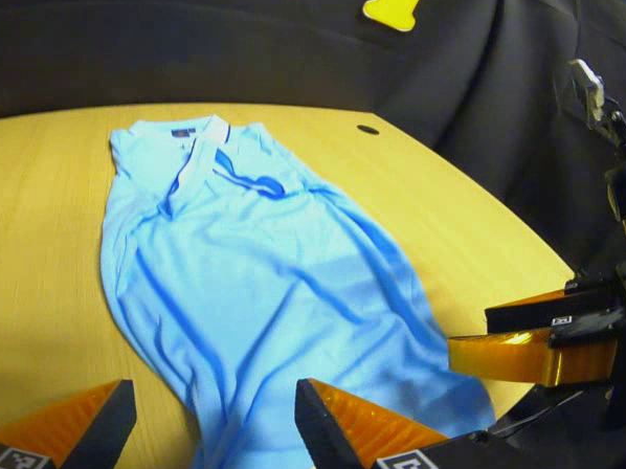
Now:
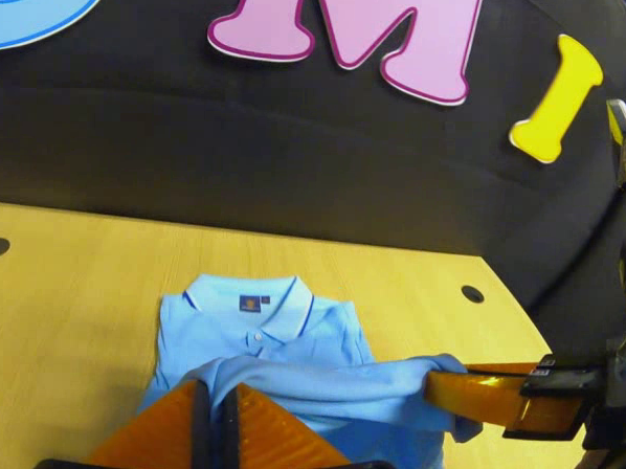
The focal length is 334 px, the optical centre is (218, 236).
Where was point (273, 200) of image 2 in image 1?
[183, 70]
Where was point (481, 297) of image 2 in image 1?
[376, 132]
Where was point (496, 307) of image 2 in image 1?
[394, 139]
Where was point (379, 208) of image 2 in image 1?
[267, 69]
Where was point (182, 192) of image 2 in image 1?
[113, 73]
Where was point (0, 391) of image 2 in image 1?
out of view
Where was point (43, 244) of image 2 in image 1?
[6, 132]
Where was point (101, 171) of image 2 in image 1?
[49, 66]
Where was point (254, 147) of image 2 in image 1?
[164, 30]
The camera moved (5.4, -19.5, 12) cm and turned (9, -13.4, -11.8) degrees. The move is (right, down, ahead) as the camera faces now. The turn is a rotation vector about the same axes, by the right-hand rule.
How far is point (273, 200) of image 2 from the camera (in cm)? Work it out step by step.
Match in image 1: (183, 70)
Lens distortion: too large to triangulate
Depth ≈ 47.5 cm
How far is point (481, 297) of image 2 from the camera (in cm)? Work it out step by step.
Match in image 1: (376, 132)
Lens distortion: too large to triangulate
Depth ≈ 44.8 cm
